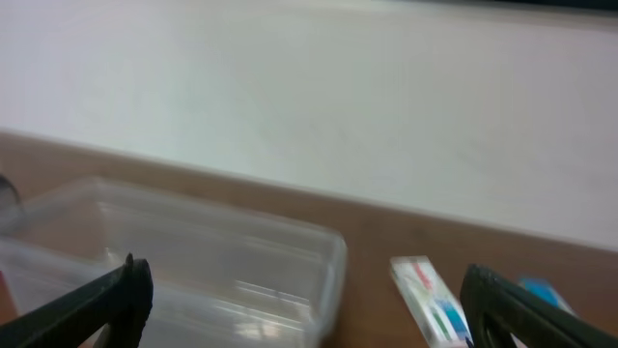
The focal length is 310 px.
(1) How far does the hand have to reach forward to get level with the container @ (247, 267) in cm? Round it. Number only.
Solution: 21
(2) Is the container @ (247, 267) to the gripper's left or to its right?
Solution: left
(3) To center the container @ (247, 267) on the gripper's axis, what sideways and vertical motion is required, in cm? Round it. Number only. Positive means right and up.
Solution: (-7, -18)
